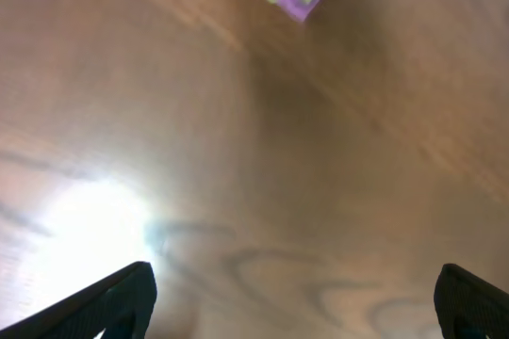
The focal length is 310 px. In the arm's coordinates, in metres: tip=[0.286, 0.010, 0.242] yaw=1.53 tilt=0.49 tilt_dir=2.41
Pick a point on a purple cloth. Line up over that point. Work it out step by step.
Purple cloth: pixel (297, 13)
Spot straight below the gripper: (216, 182)
Error right in the picture ≈ 0.088 m
Error up in the picture ≈ 0.187 m
Picture right, in the arm's axes = (cos(yaw), sin(yaw)) = (cos(1.53), sin(1.53)) = (0.041, 0.999)
Picture up, in the arm's axes = (-sin(yaw), cos(yaw)) = (-0.999, 0.041)
Move = error right * picture right + error up * picture up = 0.088 * (0.041, 0.999) + 0.187 * (-0.999, 0.041) = (-0.183, 0.096) m
New position = tip + move = (0.286, 0.010) + (-0.183, 0.096) = (0.103, 0.106) m
Distance to move = sqrt((-0.183)^2 + 0.096^2) = 0.207 m
Lined up to begin with (within 0.02 m)? 0.207 >= 0.02, so no
